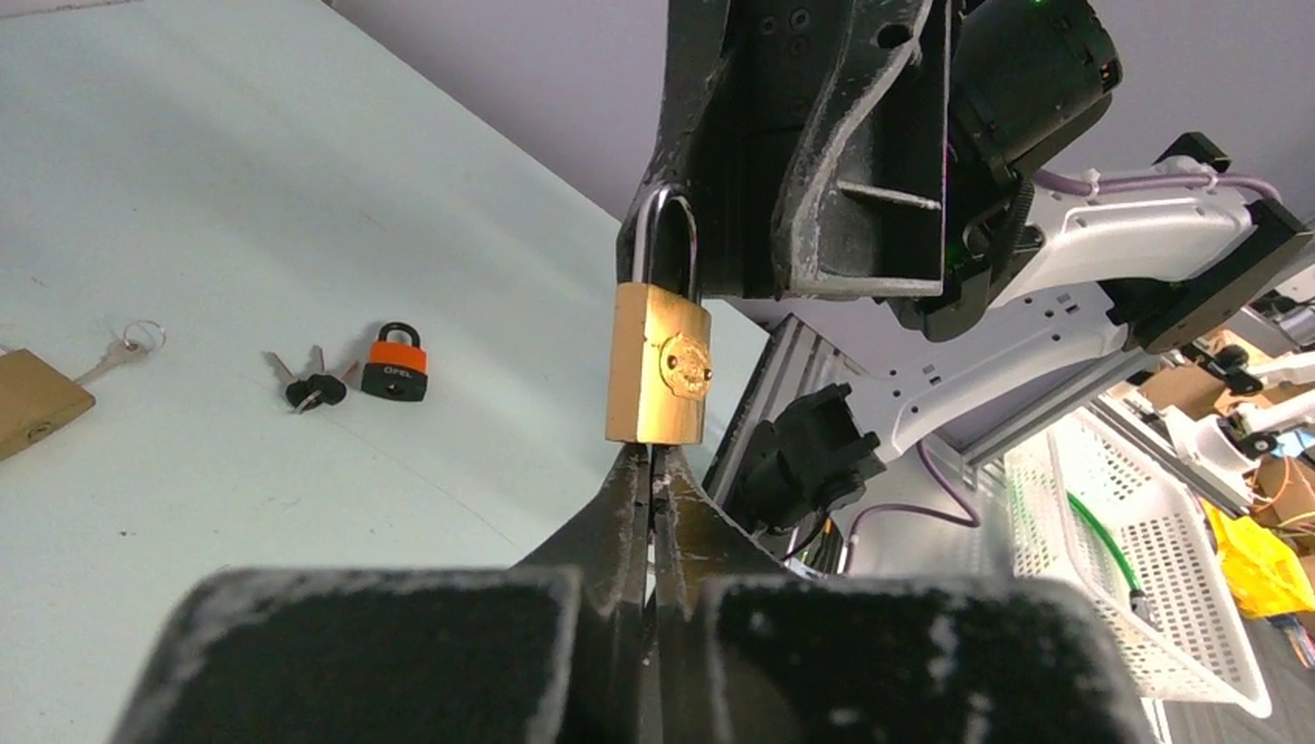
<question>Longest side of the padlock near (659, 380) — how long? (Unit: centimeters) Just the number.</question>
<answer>6</answer>
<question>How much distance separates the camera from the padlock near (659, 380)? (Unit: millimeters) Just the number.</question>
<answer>134</answer>
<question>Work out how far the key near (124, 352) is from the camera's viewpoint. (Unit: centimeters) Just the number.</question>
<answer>43</answer>
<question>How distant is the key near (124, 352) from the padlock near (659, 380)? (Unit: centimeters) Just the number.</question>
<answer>46</answer>
